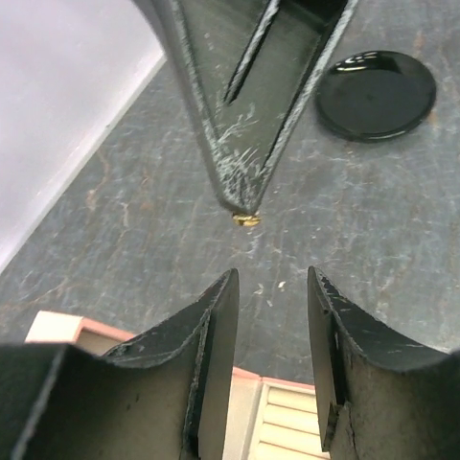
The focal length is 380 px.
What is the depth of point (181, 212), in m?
0.470
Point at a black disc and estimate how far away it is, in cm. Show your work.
Position in the image: (377, 95)
Edge pixels: (316, 96), (435, 96)
Size in pixels = 435 - 316 = 119 px
Actual size: about 14.5 cm
Depth = focal length * actual size / size in pixels = 380 * 14.5 / 119 = 46.3 cm
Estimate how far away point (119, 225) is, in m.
0.480
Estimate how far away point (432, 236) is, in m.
0.391
